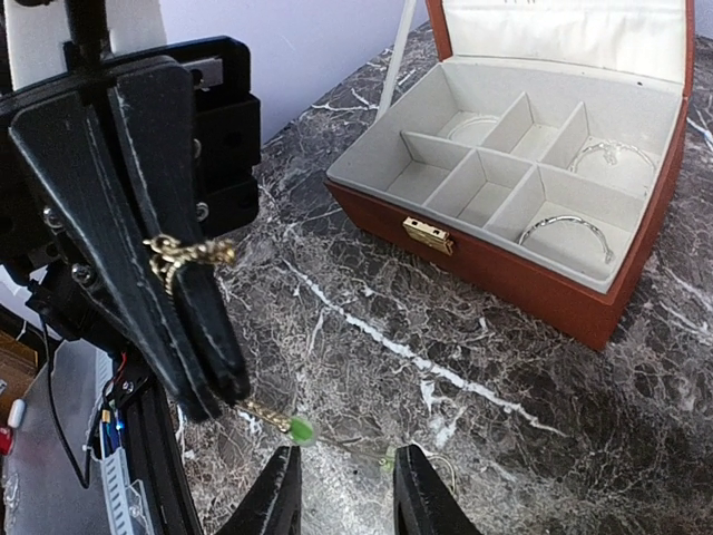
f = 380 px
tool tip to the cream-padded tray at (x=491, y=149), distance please about 26.2 centimeters
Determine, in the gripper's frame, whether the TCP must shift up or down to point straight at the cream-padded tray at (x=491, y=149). up
